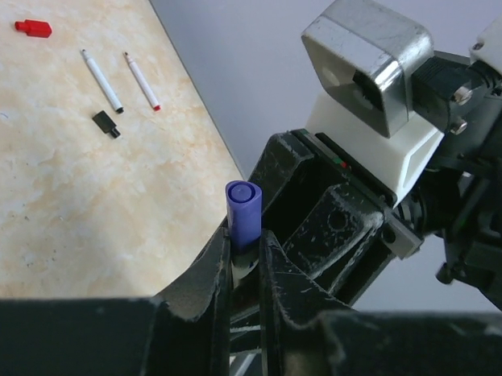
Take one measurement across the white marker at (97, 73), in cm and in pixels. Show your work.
Real size ≈ 8.6 cm
Endpoints: (83, 49), (121, 112)
Size in the image = √((121 - 83)² + (112 - 49)²) = 74 px
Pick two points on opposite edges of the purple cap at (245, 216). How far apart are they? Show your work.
Real size ≈ 1.2 cm
Endpoints: (227, 216), (261, 216)
Size in the image = 261 - 227 = 34 px
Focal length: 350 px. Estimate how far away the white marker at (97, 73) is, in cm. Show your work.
Distance from the camera = focal length · real size / size in the image = 350 · 8.6 / 74 = 40.7 cm
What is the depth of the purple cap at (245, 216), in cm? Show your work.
Distance from the camera = focal length · real size / size in the image = 350 · 1.2 / 34 = 12.4 cm
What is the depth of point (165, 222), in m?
0.426
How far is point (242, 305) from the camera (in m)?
0.154
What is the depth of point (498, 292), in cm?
18.6
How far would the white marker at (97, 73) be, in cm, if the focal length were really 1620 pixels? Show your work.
Distance from the camera = focal length · real size / size in the image = 1620 · 8.6 / 74 = 188.3 cm
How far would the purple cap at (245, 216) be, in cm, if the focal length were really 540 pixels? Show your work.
Distance from the camera = focal length · real size / size in the image = 540 · 1.2 / 34 = 19.1 cm
